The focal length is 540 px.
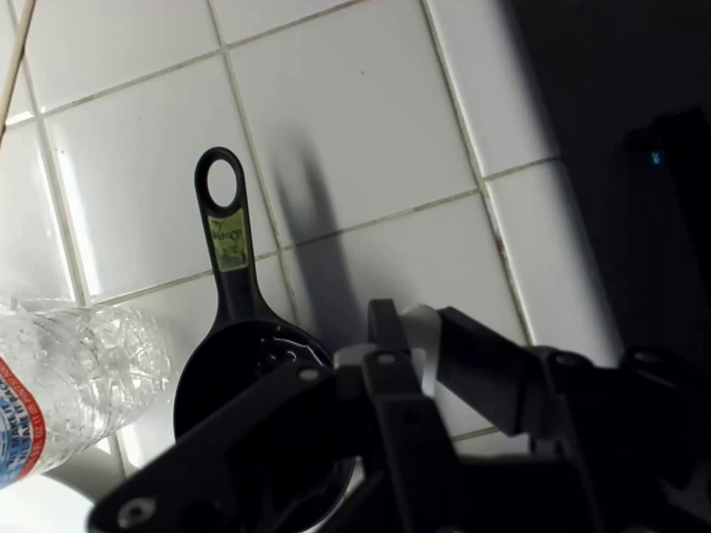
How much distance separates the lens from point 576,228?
0.864ft

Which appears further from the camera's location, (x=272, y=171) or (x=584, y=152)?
(x=584, y=152)

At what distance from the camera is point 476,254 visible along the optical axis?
266mm

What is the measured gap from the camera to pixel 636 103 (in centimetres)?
114.2

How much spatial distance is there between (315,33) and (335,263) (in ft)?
0.40

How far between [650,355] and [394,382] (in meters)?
0.06

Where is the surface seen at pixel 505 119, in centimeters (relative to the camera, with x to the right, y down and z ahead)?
(7.2, -7.1, 26.8)

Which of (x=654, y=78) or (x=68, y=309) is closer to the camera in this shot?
(x=68, y=309)

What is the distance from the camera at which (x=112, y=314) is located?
280 mm

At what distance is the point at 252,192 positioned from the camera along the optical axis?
28.0cm

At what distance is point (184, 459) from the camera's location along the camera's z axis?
9.0 centimetres

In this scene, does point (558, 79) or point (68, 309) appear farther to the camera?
point (558, 79)

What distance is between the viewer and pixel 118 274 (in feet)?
0.93

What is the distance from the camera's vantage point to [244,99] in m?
0.28

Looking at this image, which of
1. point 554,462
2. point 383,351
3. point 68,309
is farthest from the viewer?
point 68,309

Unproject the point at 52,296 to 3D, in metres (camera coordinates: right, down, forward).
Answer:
(-0.166, 0.016, 0.288)

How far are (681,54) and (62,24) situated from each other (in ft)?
3.95

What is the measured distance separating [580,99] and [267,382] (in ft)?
3.97

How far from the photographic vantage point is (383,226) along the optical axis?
272 mm

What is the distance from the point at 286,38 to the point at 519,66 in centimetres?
11.8

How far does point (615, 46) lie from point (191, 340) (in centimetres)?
118.5

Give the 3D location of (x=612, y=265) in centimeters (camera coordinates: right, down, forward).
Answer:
(51.0, -0.2, 112.0)

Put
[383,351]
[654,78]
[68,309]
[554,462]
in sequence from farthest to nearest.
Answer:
[654,78] → [68,309] → [383,351] → [554,462]
